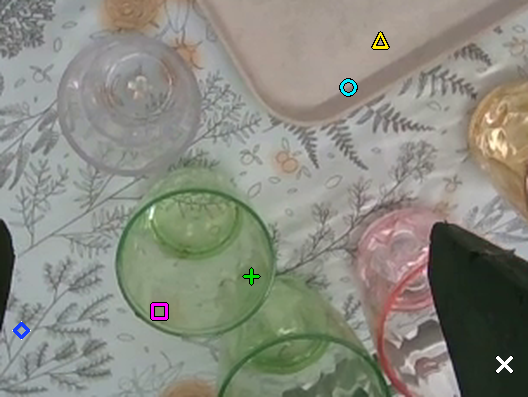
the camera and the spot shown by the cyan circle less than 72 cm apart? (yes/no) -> Yes.
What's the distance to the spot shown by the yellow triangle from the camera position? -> Roughly 36.6 cm.
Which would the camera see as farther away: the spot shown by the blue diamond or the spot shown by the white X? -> The spot shown by the blue diamond.
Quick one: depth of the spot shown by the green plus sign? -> Roughly 34.7 cm.
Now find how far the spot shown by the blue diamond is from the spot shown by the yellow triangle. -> Roughly 26.5 cm.
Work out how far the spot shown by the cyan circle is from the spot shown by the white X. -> Roughly 27.2 cm.
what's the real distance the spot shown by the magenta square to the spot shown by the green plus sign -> Roughly 4.9 cm.
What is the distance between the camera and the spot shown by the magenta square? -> Roughly 33.2 cm.
